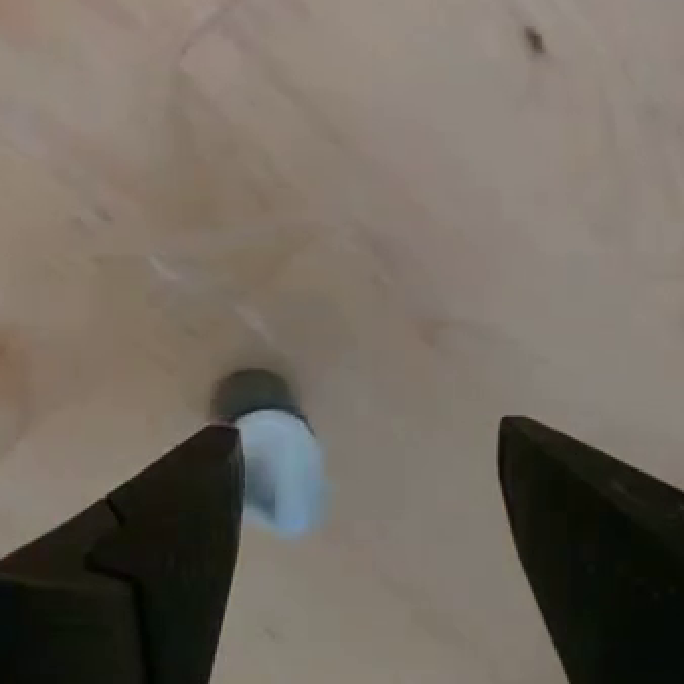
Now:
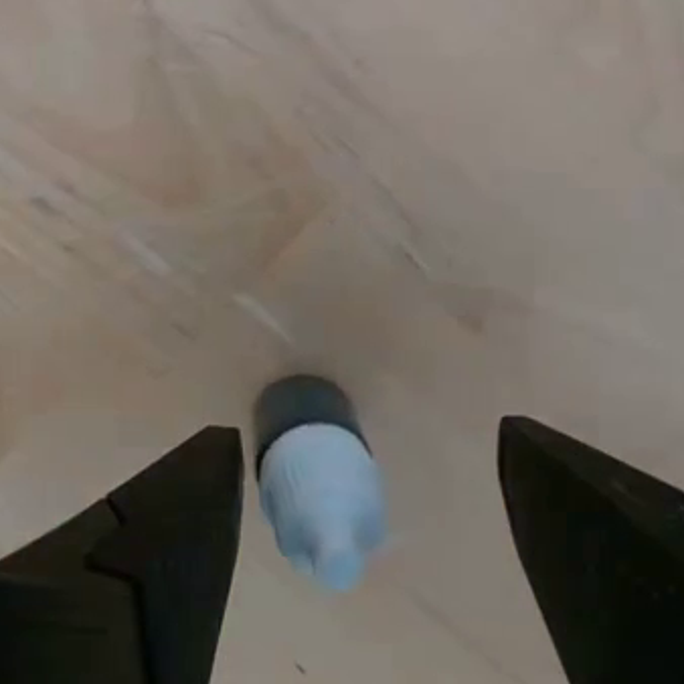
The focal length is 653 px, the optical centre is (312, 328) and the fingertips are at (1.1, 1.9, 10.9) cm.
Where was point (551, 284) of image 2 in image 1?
[493, 307]
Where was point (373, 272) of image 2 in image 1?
[351, 291]
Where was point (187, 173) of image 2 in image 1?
[202, 203]
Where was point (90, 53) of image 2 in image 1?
[127, 100]
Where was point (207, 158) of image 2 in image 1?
[220, 192]
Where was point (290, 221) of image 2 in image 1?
[285, 247]
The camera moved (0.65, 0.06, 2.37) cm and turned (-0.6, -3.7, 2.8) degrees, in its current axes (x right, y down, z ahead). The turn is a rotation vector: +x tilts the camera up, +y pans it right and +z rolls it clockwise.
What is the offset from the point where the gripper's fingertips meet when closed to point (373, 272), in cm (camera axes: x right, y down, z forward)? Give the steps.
In image 1: (351, 291)
Lens distortion: small
With the camera's turn undone = (351, 291) rotated by (0.6, 3.7, -2.8) degrees = (392, 281)
Disparity in x = 392 - 373 = 19 px
Pixels from centre = 392 - 312 = 80 px
Depth = (focal length * move right - pixels from centre * move ahead) / disparity = (653 * 0.65 - 80 * 2.37) / 19 = (424.45 - 189.6) / 19 = 234.85 / 19 = 12.4 cm
Right of the camera = (x - centre x) * depth / focal length = (373 - 312) * 12.4 / 653 = 1.2 cm
Down from the camera = (y - centre y) * depth / focal length = (272 - 328) * 12.4 / 653 = -1.1 cm
Offset = (right, down, depth) - fingertips = (1.2, -1.1, 12.4) - (1.1, 1.9, 10.9) = (0.1, -3.0, 1.5) cm
Between the fingers? no
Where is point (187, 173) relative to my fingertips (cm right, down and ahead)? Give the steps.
In image 1: (202, 203)
Lens distortion: small
With the camera's turn undone = (202, 203) rotated by (0.6, 3.7, -2.8) degrees = (239, 202)
Disparity in x = 239 - 187 = 52 px
Pixels from centre = 239 - 312 = -73 px
Depth = (focal length * move right - pixels from centre * move ahead) / disparity = (653 * 0.65 - (-73) * 2.37) / 52 = (424.45 - (-173.01)) / 52 = 597.46 / 52 = 11.5 cm
Right of the camera = (x - centre x) * depth / focal length = (187 - 312) * 11.5 / 653 = -2.2 cm
Down from the camera = (y - centre y) * depth / focal length = (173 - 328) * 11.5 / 653 = -2.7 cm
Offset = (right, down, depth) - fingertips = (-2.2, -2.7, 11.5) - (1.1, 1.9, 10.9) = (-3.3, -4.6, 0.6) cm
Between the fingers? no
